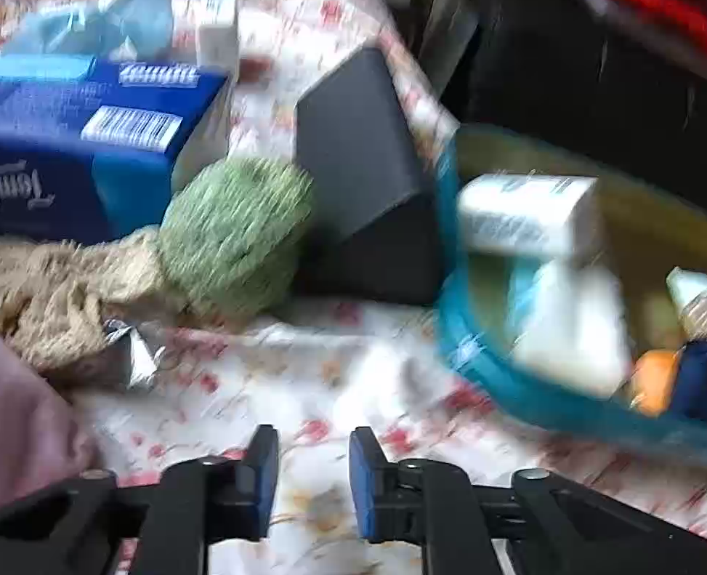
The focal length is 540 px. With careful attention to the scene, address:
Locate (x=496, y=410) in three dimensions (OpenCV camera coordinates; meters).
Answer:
(0.060, 0.050, 0.216)

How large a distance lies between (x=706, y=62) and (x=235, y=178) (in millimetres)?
1178

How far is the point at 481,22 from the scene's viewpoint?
967 millimetres

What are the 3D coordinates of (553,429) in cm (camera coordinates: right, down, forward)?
(8.6, 6.0, 21.5)

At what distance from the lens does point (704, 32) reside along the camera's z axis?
86.8 centimetres

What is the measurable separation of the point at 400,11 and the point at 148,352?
3.754 feet

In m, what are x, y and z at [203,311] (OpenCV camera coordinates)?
(-0.057, 0.009, 0.200)

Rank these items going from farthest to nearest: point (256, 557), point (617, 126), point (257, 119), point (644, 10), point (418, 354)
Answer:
point (617, 126) > point (644, 10) > point (257, 119) > point (418, 354) > point (256, 557)

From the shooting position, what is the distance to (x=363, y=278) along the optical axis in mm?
232

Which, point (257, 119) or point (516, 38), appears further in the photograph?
point (516, 38)

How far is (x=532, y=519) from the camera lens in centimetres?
7.7

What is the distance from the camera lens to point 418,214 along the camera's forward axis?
0.680ft

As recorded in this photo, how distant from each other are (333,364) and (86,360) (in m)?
0.089

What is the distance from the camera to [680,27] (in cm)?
88.1

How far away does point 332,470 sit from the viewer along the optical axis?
18.4 cm

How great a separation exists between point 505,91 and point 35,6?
34.31 inches

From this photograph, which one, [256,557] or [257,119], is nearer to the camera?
[256,557]

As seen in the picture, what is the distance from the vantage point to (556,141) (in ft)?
3.617

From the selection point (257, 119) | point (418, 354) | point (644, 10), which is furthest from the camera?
point (644, 10)

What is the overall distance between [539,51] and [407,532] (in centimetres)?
106.3

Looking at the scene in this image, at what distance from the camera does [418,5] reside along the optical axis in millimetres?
1151

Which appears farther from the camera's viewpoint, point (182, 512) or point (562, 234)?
point (562, 234)

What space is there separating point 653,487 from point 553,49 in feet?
3.042
